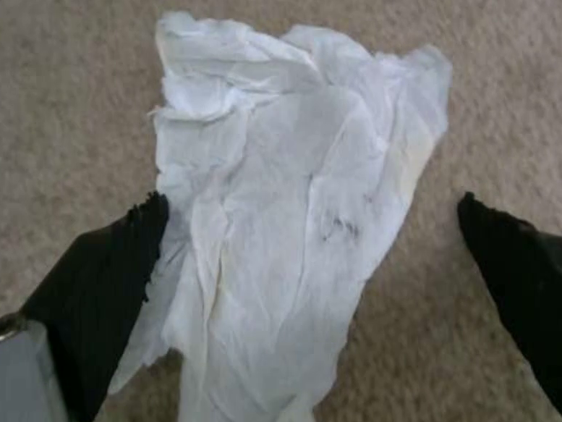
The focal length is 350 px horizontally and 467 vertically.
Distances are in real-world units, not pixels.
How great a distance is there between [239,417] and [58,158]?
0.095m

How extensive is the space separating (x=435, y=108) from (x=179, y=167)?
9.5 cm

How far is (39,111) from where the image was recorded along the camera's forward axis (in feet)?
0.441

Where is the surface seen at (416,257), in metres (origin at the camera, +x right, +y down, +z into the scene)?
(0.044, 0.011, 0.114)

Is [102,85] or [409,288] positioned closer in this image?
[409,288]

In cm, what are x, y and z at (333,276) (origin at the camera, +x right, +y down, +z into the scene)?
(1.7, 1.6, 11.2)

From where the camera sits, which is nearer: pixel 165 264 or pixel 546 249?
pixel 546 249

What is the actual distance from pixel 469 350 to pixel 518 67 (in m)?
0.087

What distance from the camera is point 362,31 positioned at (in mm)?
143

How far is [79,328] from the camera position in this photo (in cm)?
7.3

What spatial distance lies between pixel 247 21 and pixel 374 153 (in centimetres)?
6.8

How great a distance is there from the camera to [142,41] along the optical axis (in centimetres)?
14.3

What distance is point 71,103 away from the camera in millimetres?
135

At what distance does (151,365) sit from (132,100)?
7.4cm

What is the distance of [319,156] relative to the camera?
4.86 inches

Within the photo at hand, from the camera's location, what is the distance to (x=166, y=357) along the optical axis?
109mm

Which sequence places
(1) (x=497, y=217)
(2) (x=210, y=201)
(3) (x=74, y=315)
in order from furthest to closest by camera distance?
(2) (x=210, y=201) > (1) (x=497, y=217) > (3) (x=74, y=315)

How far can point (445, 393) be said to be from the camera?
0.101 metres

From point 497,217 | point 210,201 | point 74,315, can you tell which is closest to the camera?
point 74,315

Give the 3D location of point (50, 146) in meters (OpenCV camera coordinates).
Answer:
(-0.085, -0.018, 0.130)

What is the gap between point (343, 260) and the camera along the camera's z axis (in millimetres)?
113

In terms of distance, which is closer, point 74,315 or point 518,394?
point 74,315

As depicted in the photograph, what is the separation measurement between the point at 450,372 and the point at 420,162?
53 mm
